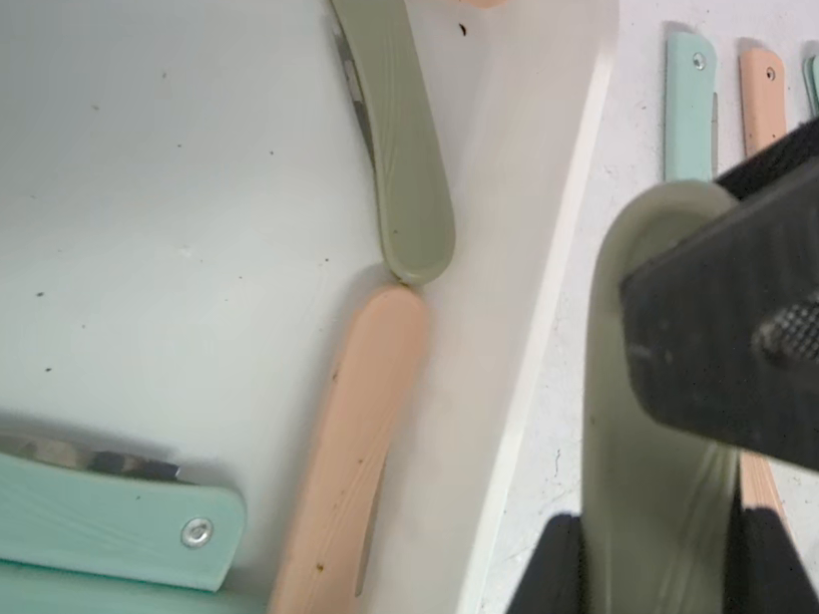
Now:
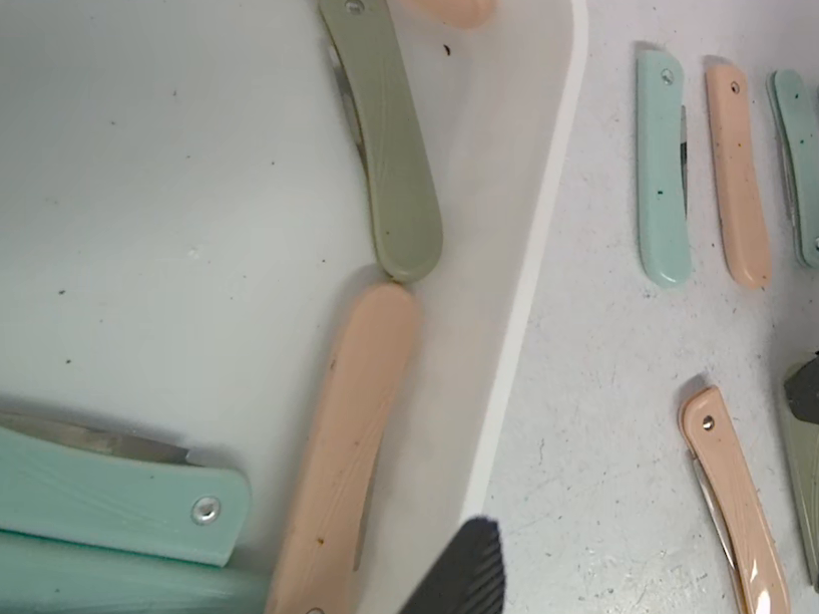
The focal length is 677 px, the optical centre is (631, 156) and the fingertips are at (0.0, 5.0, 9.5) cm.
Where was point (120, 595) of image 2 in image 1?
out of view
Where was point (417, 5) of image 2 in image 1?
out of view
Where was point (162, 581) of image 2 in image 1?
[149, 608]
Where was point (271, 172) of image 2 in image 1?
[270, 163]
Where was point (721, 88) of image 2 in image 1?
[756, 74]
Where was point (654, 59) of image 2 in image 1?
[685, 42]
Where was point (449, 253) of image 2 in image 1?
[462, 253]
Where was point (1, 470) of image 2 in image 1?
out of view
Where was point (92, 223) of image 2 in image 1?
[72, 218]
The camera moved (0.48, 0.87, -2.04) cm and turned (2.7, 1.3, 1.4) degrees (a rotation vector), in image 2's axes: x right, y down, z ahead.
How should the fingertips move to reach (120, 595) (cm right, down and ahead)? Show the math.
Same point in image 1: out of view, so can't triangulate
Depth ≈ 16.7 cm
Right of the camera ≈ -12.7 cm
Down from the camera ≈ 10.2 cm
From the fingertips = (right, down, depth) − fingertips = (-12.7, 10.2, 16.7) − (0.0, 5.0, 9.5) = (-12.7, 5.2, 7.2) cm
Is that point where the fingertips would close? no
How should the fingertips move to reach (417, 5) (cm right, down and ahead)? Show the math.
Same point in image 1: out of view, so can't triangulate
Depth ≈ 24.2 cm
Right of the camera ≈ -7.7 cm
Down from the camera ≈ -5.1 cm
From the fingertips = (right, down, depth) − fingertips = (-7.7, -5.1, 24.2) − (0.0, 5.0, 9.5) = (-7.7, -10.1, 14.7) cm
Is that point where the fingertips would close? no
